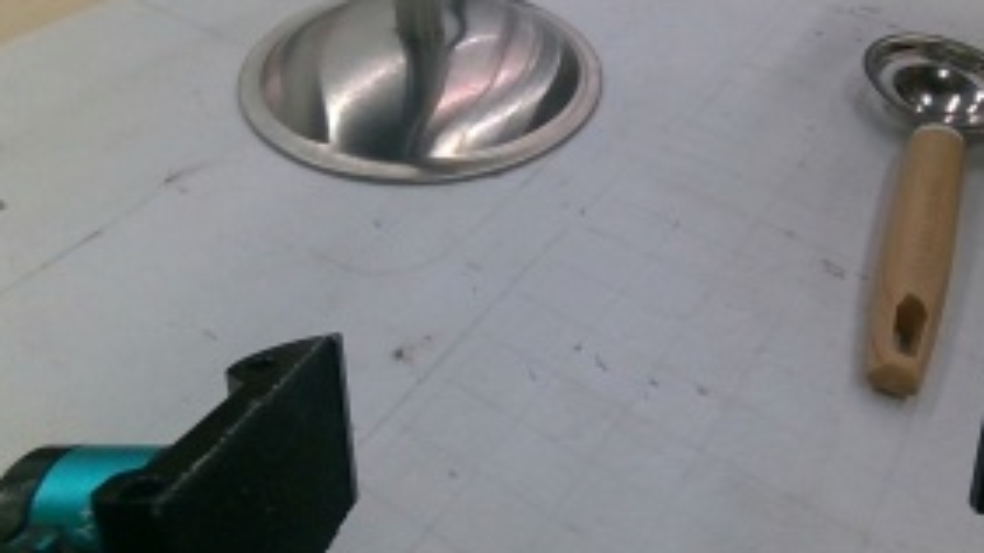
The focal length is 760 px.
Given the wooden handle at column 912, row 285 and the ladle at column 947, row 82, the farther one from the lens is the ladle.
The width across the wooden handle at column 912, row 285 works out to one inch.
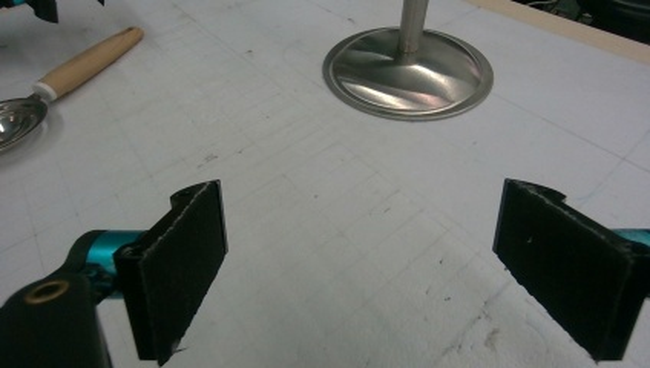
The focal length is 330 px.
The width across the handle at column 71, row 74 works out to one inch.
